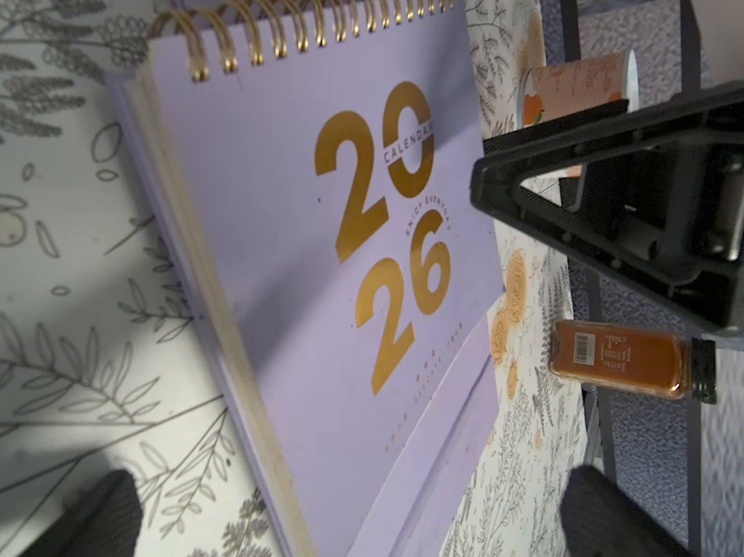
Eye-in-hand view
fingertip distance (the small bottle): 13 inches
